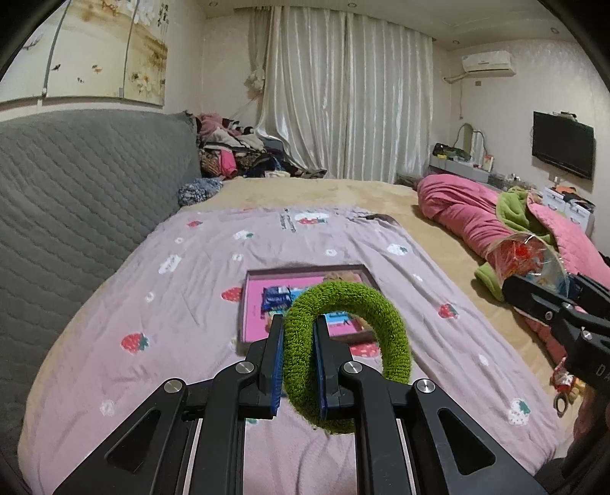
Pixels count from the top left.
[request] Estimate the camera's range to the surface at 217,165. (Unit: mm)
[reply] 1658
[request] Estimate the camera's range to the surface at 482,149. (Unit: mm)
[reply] 2239
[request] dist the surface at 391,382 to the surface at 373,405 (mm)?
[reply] 18
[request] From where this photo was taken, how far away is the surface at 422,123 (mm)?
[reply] 2475
